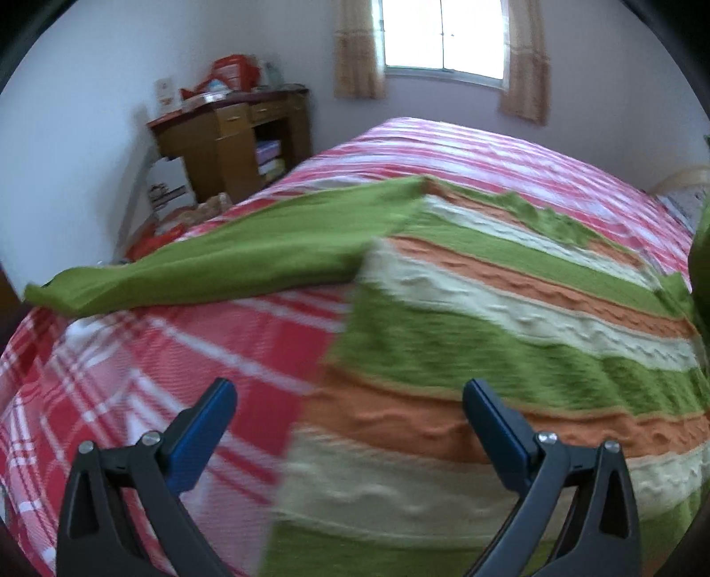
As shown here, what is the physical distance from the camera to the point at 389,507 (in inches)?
3.43

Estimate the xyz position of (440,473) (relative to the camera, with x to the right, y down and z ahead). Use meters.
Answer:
(0.040, 0.072, 0.094)

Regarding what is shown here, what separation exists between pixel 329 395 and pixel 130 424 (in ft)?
0.377

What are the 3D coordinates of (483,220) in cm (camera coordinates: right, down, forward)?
(14.2, -8.5, 24.7)

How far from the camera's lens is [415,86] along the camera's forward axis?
4.935ft

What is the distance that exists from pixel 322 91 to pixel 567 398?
7.823 feet

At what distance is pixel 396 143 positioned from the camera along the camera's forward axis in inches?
21.04

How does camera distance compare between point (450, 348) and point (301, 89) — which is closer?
point (450, 348)

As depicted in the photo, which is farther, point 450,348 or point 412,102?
point 412,102

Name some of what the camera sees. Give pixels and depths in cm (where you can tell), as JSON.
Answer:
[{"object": "wooden desk", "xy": [234, 137], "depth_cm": 121.4}, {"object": "red plaid bedspread", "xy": [155, 355], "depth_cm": 14.1}, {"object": "small knit sweater", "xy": [510, 310], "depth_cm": 15.2}, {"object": "window", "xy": [443, 35]}]

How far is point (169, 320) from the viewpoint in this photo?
0.535ft

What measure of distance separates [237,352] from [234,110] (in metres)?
1.565

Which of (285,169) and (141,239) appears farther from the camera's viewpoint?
(285,169)

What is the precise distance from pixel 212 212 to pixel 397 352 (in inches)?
56.10

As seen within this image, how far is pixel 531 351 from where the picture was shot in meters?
0.130

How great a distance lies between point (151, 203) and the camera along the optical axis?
4.214ft

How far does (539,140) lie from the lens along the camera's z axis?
140.5cm

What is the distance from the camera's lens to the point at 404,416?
0.367ft
